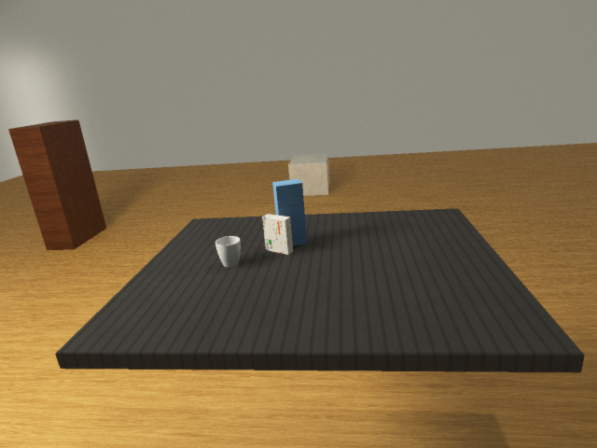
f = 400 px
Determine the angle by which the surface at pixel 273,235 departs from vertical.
about 0°

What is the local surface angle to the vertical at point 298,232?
about 0°

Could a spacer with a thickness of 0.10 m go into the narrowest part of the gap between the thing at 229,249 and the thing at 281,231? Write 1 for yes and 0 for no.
0

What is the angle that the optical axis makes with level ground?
about 20°

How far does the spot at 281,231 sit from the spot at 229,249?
about 0.11 m

